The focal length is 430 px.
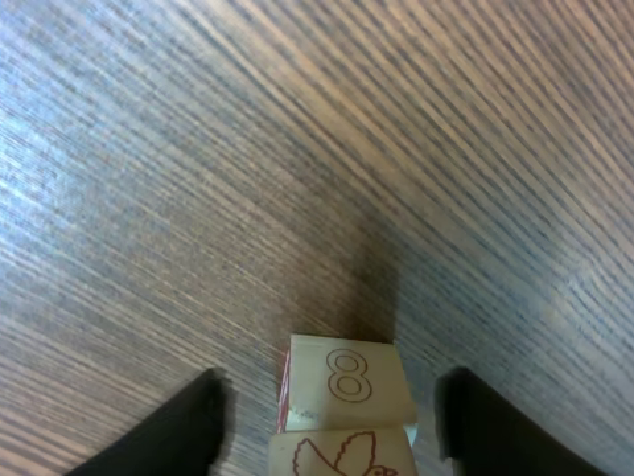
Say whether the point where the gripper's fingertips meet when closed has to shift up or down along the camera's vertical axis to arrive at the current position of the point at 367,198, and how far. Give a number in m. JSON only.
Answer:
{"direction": "up", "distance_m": 0.044}

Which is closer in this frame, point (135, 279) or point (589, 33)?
point (589, 33)

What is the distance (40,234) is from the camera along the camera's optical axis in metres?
0.108

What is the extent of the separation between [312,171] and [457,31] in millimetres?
45

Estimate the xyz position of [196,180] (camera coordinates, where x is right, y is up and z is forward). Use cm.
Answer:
(-2.9, 1.4, 10.3)

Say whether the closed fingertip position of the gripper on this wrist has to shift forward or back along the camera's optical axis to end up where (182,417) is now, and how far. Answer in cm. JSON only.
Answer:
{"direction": "back", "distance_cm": 2.3}

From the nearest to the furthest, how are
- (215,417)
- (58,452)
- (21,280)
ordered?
(215,417) < (21,280) < (58,452)

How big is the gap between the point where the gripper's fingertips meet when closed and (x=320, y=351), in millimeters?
21

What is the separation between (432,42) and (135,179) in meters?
0.075

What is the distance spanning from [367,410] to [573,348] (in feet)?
0.248

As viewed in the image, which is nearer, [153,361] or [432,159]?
[432,159]

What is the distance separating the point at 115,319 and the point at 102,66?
0.064 metres

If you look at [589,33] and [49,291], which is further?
[49,291]

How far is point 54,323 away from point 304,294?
6.8 centimetres

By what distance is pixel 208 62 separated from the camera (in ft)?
0.305

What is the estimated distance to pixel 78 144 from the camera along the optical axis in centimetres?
9.9

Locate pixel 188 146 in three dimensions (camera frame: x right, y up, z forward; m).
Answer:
(-0.029, 0.021, 0.100)

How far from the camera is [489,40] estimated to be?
92 millimetres

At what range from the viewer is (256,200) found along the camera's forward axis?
0.106 meters

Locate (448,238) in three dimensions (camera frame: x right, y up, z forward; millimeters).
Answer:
(35, 0, 112)

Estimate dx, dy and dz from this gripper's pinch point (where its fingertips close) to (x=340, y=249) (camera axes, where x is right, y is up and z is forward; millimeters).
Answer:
(2, 31, 17)

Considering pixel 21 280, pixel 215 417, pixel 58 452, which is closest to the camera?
pixel 215 417

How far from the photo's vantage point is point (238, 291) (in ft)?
0.381

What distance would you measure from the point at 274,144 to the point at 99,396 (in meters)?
0.092

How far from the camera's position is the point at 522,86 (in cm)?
9.7

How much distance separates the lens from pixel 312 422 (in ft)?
0.305

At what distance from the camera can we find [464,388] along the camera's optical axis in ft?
0.267
